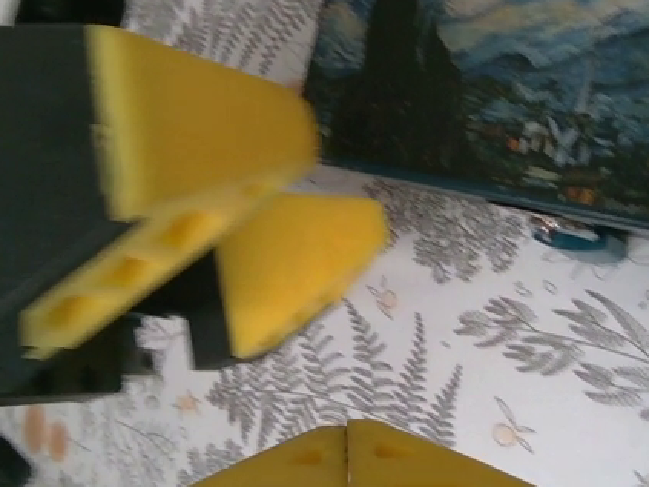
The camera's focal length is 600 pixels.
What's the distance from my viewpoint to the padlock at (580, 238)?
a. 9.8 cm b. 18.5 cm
b
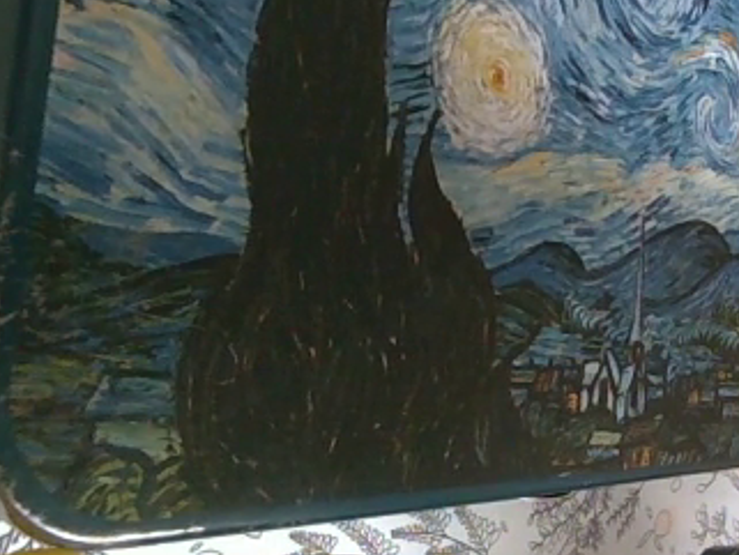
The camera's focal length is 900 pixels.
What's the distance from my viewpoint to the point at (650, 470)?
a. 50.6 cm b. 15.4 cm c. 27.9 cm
b
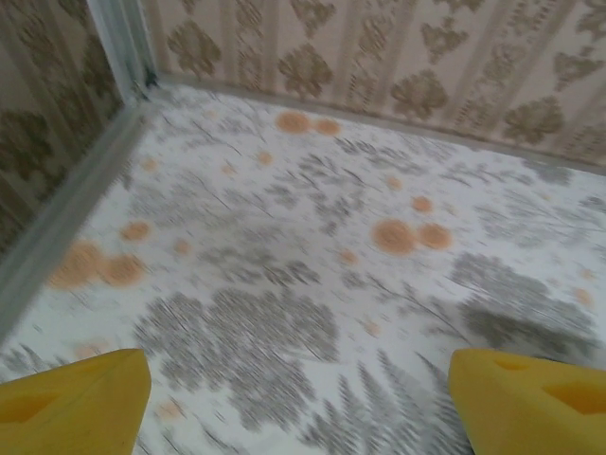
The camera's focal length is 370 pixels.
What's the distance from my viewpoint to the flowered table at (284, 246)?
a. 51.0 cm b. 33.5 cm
b
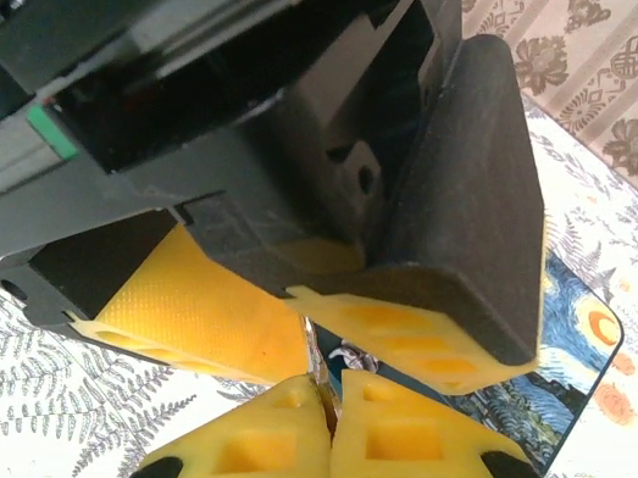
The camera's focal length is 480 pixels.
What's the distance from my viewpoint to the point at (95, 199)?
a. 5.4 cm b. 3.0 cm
a
